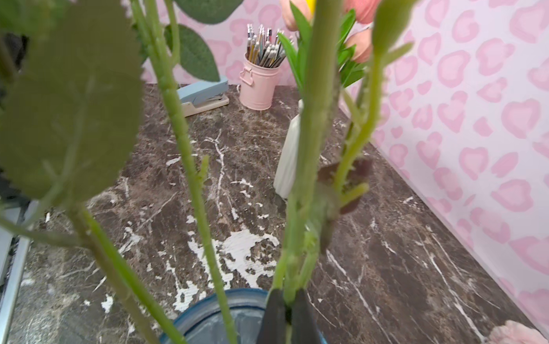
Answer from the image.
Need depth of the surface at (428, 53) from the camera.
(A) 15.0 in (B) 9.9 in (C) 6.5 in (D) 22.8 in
(D)

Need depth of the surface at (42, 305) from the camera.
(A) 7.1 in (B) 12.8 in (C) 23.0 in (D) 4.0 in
(B)

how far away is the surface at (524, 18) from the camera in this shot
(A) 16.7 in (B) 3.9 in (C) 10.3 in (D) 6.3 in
(A)

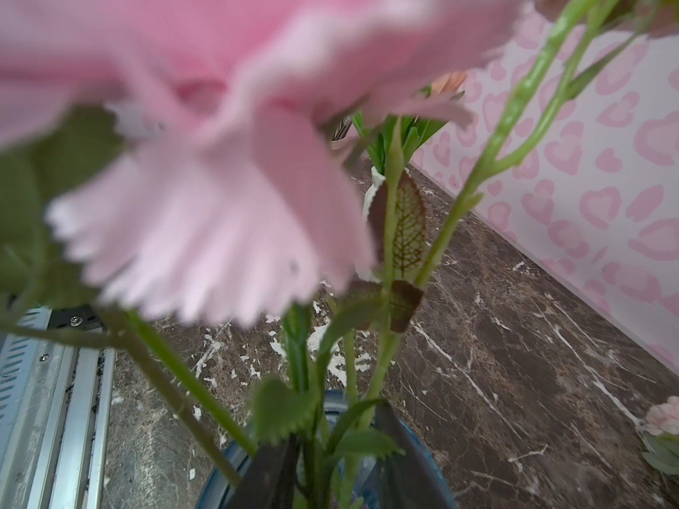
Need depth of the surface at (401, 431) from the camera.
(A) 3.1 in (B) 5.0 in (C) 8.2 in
(A)

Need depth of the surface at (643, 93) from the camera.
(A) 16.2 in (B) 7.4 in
(A)

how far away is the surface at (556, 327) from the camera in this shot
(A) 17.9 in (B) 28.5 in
(A)

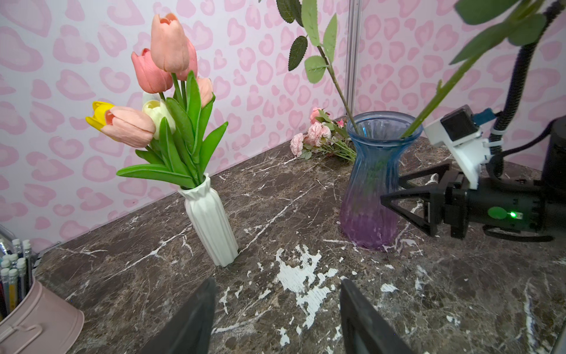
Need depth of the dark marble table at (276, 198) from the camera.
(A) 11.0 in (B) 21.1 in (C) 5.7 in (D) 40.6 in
(B)

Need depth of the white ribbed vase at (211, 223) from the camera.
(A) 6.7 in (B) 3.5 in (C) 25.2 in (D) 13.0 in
(D)

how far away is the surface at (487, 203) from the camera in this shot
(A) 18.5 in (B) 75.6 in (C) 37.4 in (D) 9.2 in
(D)

